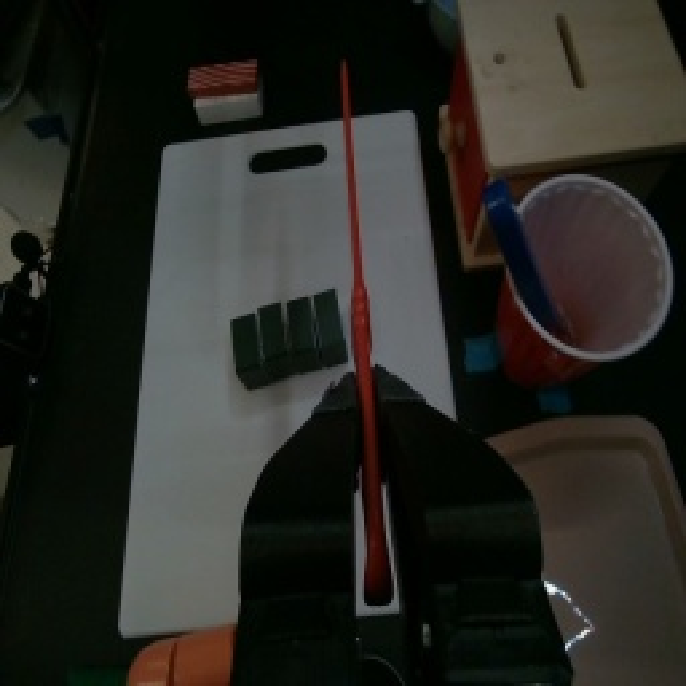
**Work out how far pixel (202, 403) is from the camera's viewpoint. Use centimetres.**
36.1 cm.

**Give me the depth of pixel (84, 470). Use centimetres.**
35.1 cm.

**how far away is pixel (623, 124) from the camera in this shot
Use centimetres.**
29.1 cm.

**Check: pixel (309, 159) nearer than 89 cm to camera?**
Yes.

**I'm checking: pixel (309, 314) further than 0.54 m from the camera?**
No.

